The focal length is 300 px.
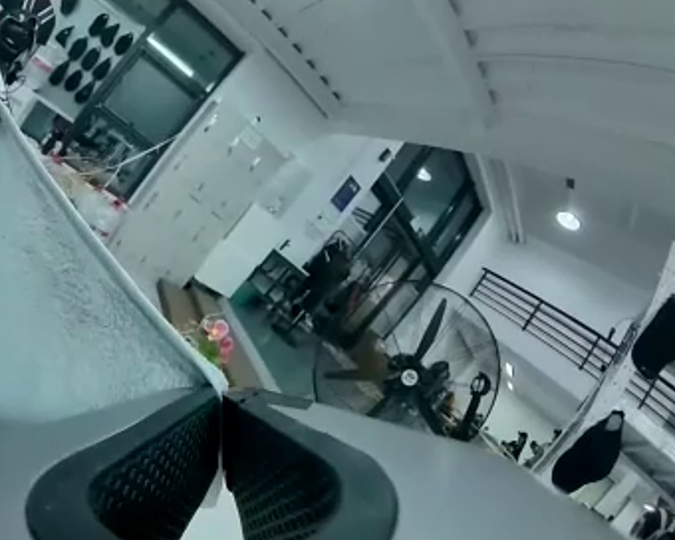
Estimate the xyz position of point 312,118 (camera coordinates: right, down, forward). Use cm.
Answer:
(-20.6, -177.3, 332.7)

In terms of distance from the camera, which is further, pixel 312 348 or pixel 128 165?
pixel 312 348

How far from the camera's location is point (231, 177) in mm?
2609

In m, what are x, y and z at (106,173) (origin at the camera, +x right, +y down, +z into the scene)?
(-2.249, -0.974, 2.281)

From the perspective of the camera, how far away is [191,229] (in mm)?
2590

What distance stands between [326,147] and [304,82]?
847 millimetres

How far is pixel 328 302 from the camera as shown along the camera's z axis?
15.862 ft

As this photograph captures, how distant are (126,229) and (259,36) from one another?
2.385m

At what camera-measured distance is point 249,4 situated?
7.457 feet

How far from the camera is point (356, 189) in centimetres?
418.3

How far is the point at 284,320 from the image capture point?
4100mm

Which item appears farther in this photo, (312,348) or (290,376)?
(312,348)

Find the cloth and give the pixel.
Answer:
(24, 306)

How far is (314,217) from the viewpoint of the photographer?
12.887ft

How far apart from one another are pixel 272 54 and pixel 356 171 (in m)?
1.853

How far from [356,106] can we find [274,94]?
0.927m

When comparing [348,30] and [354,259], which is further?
[354,259]

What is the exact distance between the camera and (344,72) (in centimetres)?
276.6
